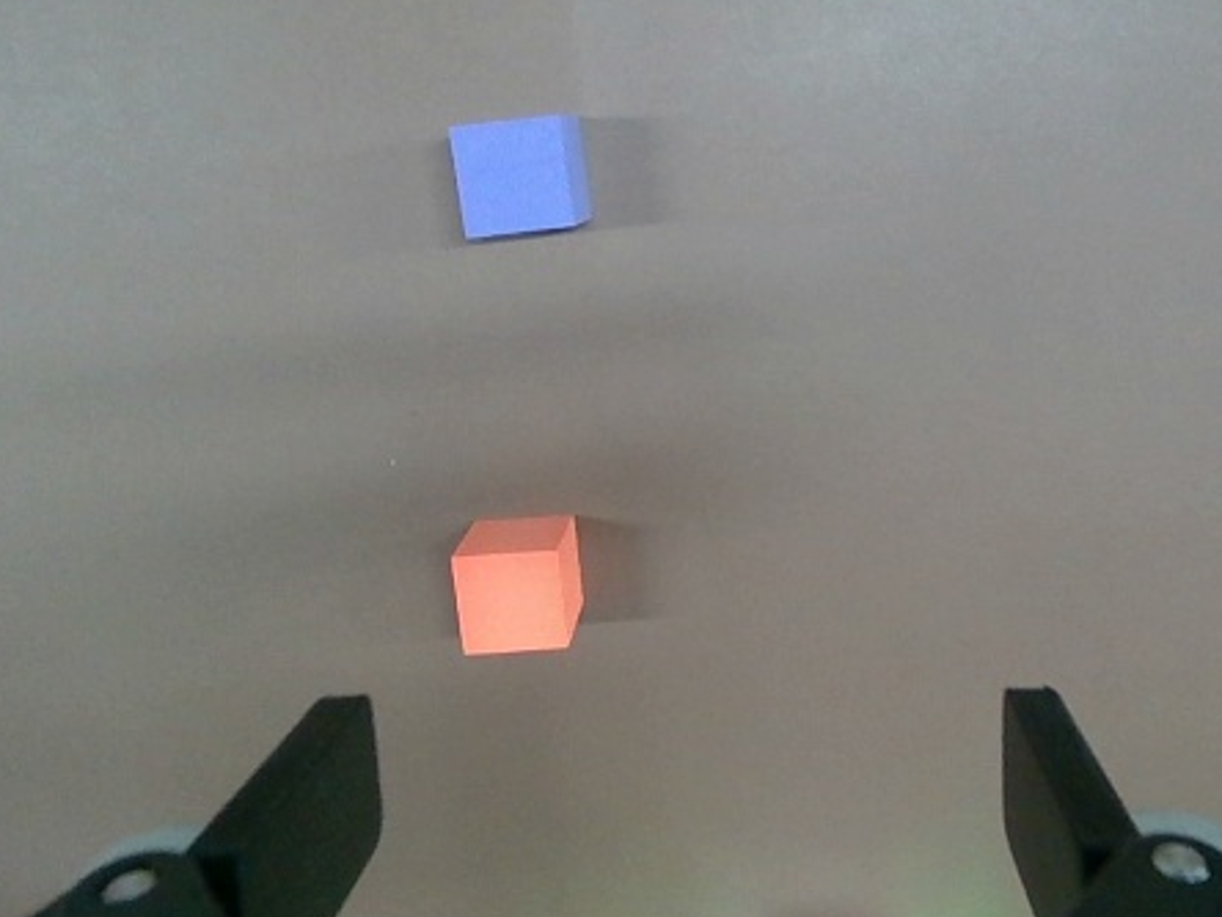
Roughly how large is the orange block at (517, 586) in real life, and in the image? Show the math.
Real size ≈ 7.8 cm
Endpoints: (511, 518), (523, 650)
Apparent size = √((523 − 511)² + (650 − 518)²) = 133 px
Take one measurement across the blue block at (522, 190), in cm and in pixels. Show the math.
Real size ≈ 6.1 cm
Endpoints: (514, 118), (528, 233)
Apparent size = √((528 − 514)² + (233 − 118)²) = 116 px
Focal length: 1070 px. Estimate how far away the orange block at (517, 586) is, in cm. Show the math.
Distance from the camera = focal length × real size / apparent size = 1070 × 7.8 / 133 = 62.8 cm
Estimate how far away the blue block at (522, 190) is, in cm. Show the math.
Distance from the camera = focal length × real size / apparent size = 1070 × 6.1 / 116 = 56.3 cm
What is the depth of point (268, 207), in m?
0.631
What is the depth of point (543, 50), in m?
0.614
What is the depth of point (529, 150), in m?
0.565
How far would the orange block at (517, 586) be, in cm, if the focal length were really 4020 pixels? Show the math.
Distance from the camera = focal length × real size / apparent size = 4020 × 7.8 / 133 = 235.8 cm
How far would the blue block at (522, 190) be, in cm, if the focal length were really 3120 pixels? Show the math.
Distance from the camera = focal length × real size / apparent size = 3120 × 6.1 / 116 = 164.1 cm
